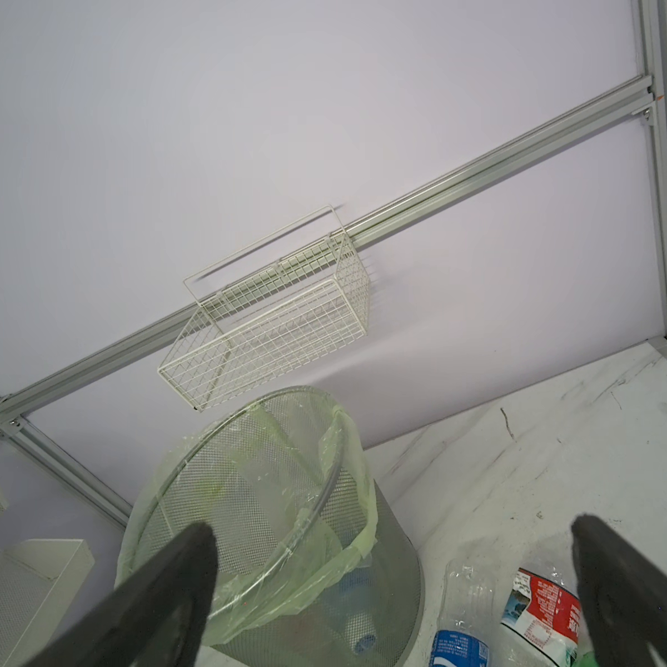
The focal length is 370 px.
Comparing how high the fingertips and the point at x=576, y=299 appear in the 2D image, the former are lower.
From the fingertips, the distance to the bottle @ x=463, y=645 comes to 41.2 cm.
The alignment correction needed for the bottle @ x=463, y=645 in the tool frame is 7.8 cm right and 37.4 cm down.
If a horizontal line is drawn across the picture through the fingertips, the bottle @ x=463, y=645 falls below it.
